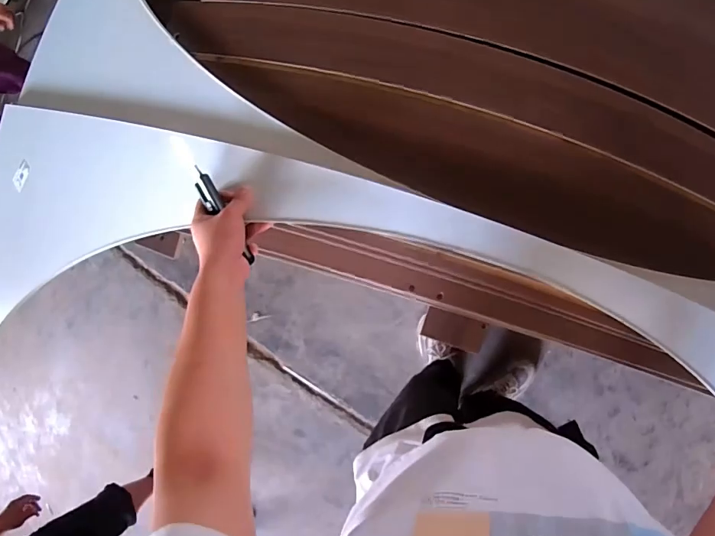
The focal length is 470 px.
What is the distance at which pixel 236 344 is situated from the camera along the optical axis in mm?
502

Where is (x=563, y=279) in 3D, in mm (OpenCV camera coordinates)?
(260, 11, 554)

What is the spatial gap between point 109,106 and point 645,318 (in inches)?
33.80

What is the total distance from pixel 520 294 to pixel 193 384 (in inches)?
17.15

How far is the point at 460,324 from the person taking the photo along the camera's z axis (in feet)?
2.527

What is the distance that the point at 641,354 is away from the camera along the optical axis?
0.582 meters

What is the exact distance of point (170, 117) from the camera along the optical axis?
0.633 metres

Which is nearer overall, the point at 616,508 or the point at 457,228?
the point at 616,508

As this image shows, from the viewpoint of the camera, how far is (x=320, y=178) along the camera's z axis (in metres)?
0.604

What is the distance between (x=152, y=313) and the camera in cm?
161.7

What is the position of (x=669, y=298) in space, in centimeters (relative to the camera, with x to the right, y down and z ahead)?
(40.7, 3.1, 51.6)

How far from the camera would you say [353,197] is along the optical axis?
0.597m

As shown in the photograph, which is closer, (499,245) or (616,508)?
(616,508)

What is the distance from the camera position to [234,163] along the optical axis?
0.611 meters

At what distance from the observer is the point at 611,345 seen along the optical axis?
596 millimetres

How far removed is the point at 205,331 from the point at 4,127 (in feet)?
2.347

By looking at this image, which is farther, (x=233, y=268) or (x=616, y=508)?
(x=233, y=268)

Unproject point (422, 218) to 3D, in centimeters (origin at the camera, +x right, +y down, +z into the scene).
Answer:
(8.0, -6.2, 58.4)

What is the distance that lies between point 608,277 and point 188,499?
53.0 cm

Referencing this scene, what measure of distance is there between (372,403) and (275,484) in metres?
0.473

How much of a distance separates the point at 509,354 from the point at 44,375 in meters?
1.981
